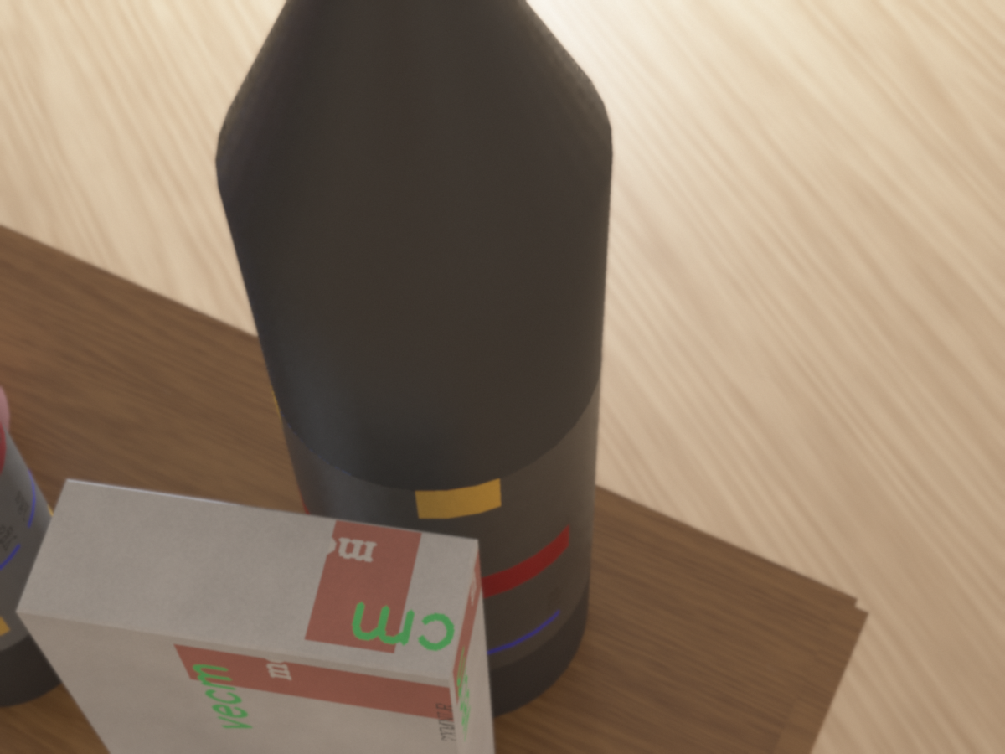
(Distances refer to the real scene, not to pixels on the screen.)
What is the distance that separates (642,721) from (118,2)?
1106 millimetres

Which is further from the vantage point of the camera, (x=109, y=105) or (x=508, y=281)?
(x=109, y=105)

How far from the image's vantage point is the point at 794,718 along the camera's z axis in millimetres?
504

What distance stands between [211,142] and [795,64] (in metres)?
0.519

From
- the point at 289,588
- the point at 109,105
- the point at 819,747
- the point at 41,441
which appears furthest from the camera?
the point at 109,105

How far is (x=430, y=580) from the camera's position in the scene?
34.6 centimetres

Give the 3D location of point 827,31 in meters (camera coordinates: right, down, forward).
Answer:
(0.293, -0.312, 1.382)

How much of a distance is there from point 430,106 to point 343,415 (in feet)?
0.296

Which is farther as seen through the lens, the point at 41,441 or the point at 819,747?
the point at 819,747

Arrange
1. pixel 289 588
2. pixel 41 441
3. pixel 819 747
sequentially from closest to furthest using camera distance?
pixel 289 588 → pixel 41 441 → pixel 819 747

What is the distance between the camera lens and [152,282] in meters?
1.240

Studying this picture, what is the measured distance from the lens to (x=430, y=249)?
308 mm

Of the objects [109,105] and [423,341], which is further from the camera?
[109,105]

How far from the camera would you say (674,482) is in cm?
112.5

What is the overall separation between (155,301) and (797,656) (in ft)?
0.928

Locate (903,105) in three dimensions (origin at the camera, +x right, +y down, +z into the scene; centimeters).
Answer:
(34.8, -23.6, 132.9)

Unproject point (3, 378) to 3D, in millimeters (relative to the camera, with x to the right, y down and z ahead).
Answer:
(-192, 0, 588)

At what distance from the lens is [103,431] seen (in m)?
0.573

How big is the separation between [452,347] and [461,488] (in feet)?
0.199

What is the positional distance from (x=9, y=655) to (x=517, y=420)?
0.713 feet

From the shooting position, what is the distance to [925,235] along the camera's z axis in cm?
124.9

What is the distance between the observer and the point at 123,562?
35.0 centimetres

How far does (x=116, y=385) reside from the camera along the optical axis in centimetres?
58.5
